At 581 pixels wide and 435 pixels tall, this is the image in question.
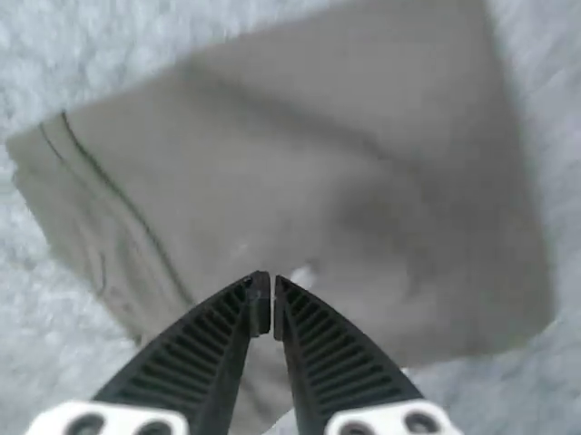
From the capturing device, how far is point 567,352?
19.9cm

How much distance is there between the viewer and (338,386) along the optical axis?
86 mm

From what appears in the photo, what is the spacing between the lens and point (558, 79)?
0.530 ft

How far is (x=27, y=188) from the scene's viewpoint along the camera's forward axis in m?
0.17

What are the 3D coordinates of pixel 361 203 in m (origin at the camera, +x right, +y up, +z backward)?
(0.026, 0.006, -0.173)

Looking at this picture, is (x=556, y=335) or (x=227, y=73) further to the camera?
(x=556, y=335)

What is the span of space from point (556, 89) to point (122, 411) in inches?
7.16

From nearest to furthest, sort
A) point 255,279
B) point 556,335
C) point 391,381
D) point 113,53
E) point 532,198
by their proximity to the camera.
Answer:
point 391,381, point 255,279, point 113,53, point 532,198, point 556,335

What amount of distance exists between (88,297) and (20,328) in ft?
0.12

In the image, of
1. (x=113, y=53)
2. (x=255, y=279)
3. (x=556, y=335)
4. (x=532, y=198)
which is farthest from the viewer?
(x=556, y=335)

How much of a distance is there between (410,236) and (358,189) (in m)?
0.03

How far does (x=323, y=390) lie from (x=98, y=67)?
0.14 meters

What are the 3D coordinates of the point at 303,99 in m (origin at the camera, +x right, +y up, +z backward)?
(0.002, 0.047, -0.160)

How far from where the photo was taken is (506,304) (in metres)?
0.19

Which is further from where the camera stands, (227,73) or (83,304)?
(83,304)

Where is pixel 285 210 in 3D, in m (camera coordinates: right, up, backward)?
(-0.006, 0.003, -0.173)

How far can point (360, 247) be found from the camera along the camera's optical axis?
0.18 metres

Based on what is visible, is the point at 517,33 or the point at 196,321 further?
the point at 517,33

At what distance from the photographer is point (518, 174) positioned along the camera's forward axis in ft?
0.56

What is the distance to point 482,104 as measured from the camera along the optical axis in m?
0.16

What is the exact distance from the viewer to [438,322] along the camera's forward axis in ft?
0.63

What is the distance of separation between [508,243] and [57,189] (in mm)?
193

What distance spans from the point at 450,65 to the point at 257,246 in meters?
0.11
